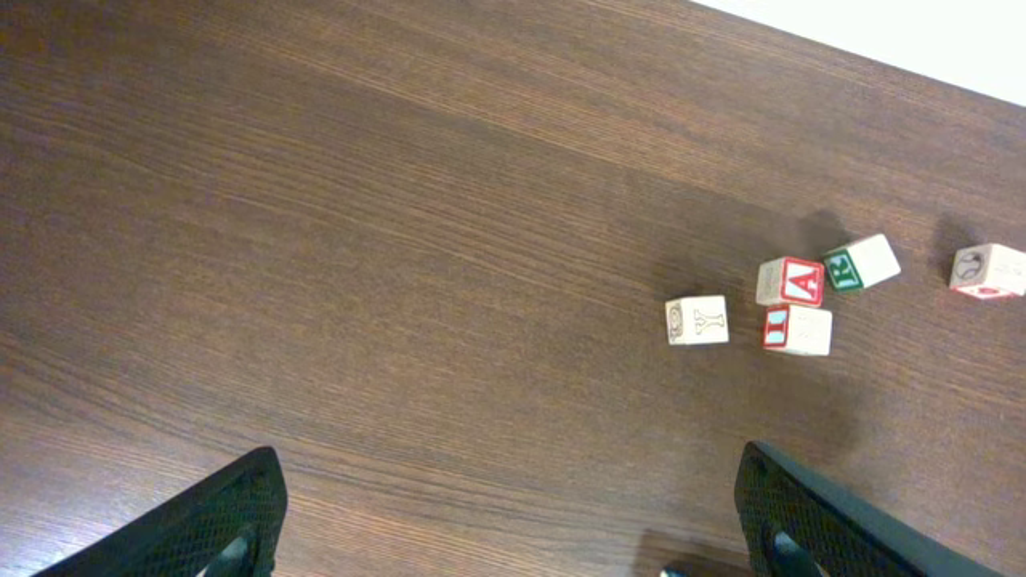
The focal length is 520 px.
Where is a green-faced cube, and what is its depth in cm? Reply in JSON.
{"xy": [860, 263], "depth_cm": 35.7}
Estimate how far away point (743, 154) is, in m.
0.40
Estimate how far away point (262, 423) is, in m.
0.34
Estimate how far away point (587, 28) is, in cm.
39.8
